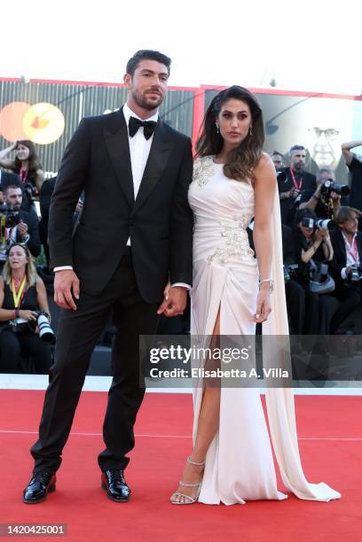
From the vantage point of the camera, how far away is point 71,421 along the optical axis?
308 cm

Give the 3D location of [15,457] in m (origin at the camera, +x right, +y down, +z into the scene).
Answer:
(-0.72, 0.82, 3.70)

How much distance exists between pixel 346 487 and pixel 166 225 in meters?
1.30

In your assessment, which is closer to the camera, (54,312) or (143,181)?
(143,181)

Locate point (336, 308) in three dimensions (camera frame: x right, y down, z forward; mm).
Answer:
(1330, 322, 7223)

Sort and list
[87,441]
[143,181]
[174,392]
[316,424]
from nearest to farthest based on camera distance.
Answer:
[143,181], [87,441], [316,424], [174,392]

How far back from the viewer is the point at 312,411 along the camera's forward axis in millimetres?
5488

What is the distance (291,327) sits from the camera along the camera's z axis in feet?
23.0

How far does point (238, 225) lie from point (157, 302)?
0.43m

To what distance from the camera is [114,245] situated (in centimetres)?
303

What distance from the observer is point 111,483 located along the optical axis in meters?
3.11

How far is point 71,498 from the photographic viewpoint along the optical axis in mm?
3057

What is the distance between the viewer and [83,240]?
308 centimetres

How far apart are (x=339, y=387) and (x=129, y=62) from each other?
4104 mm

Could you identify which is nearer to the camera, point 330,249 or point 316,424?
point 316,424

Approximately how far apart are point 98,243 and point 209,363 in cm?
62

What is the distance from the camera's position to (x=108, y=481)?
313cm

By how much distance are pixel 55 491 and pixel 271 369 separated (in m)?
0.96

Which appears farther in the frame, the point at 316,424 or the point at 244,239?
the point at 316,424

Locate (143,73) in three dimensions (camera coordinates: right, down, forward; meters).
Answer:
(-0.13, -0.70, 3.00)

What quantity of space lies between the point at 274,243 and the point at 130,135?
0.72 meters

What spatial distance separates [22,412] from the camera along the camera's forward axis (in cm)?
505

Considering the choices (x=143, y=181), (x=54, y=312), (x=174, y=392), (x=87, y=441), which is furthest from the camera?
(x=54, y=312)
